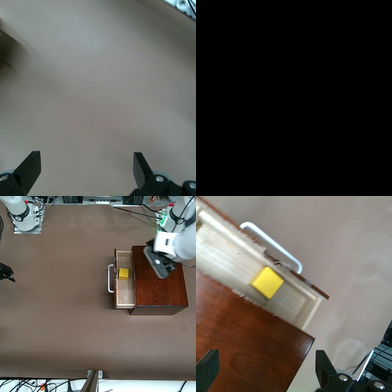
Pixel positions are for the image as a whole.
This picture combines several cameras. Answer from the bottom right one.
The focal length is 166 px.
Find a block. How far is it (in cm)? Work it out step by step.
Position in the image: (266, 282)
Endpoints: (257, 273), (277, 290)
Size in the image = √((277 - 257)² + (290 - 273)²) = 26 px
Physical size ≈ 5.7 cm
Depth = focal length × physical size / size in the image = 166 × 5.7 / 26 = 36.4 cm
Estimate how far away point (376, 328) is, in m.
0.720
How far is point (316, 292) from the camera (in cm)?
37.4
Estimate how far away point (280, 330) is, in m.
0.319
